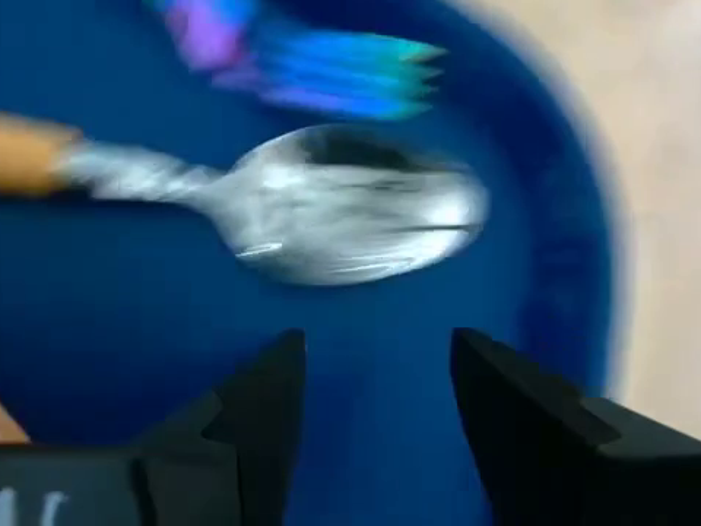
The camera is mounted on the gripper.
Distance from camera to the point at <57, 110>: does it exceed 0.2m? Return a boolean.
false

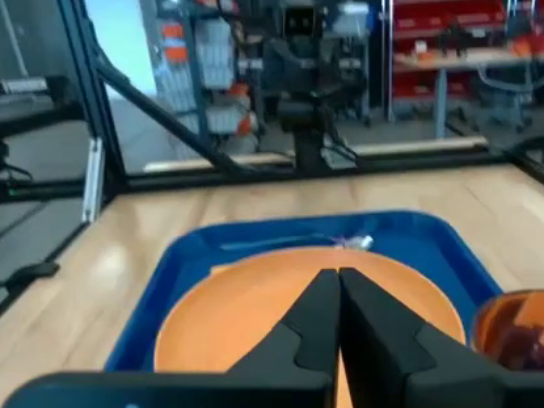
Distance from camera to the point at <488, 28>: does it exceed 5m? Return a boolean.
false

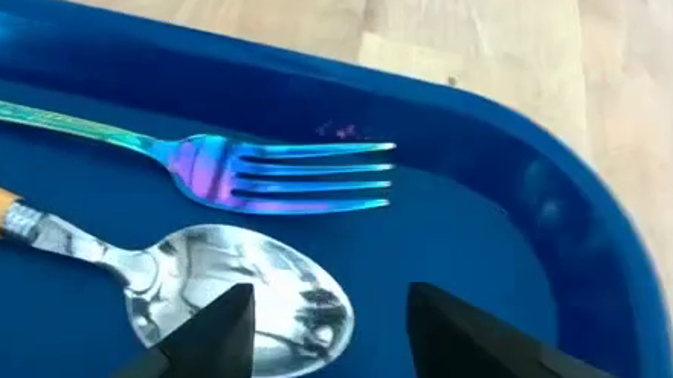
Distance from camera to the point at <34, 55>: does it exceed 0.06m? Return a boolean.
true

